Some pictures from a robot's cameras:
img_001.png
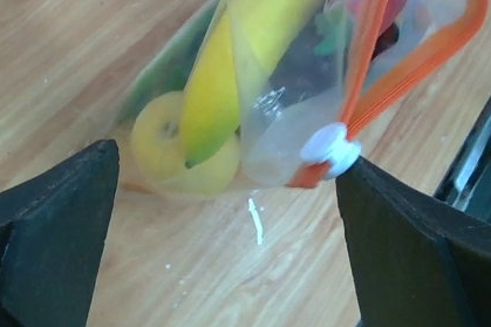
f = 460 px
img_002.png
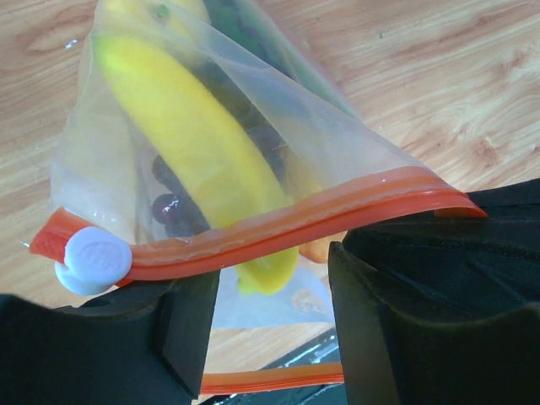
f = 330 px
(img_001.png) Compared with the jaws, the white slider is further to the right in the image.
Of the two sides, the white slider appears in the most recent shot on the left.
